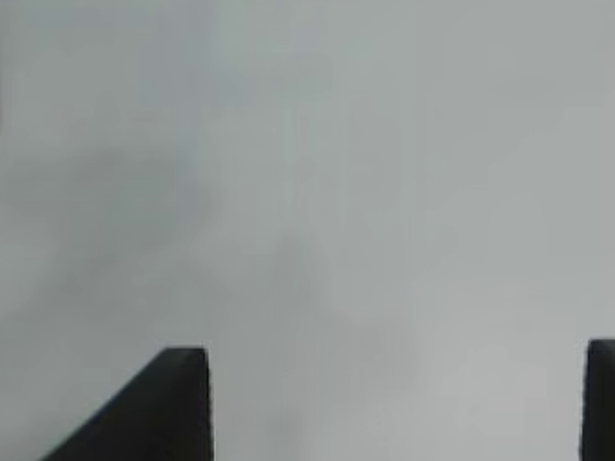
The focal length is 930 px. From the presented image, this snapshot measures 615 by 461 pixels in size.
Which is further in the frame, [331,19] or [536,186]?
[331,19]

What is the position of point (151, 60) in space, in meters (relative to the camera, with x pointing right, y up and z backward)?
(-0.077, 0.084, -0.465)

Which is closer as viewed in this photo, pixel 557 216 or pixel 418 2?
pixel 557 216

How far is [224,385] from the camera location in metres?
0.351

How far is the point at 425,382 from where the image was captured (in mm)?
343

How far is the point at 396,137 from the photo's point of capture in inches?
16.43

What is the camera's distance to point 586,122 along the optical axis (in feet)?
1.347

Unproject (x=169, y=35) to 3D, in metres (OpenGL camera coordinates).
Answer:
(-0.070, 0.099, -0.475)

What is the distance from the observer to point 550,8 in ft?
1.509

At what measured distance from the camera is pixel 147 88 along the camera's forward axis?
453 mm

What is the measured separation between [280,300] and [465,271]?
0.244 feet

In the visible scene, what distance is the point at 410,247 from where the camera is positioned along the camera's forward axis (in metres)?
0.380

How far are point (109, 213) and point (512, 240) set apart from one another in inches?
6.76

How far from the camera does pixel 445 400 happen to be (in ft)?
1.106

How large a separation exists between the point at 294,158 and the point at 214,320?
8.7cm

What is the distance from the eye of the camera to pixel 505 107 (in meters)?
0.422

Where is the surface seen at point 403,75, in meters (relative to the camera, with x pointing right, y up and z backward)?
(0.046, 0.075, -0.441)

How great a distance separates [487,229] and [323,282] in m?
0.071

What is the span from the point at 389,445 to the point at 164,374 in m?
0.232

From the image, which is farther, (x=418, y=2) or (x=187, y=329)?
(x=418, y=2)

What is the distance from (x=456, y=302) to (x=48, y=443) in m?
0.158
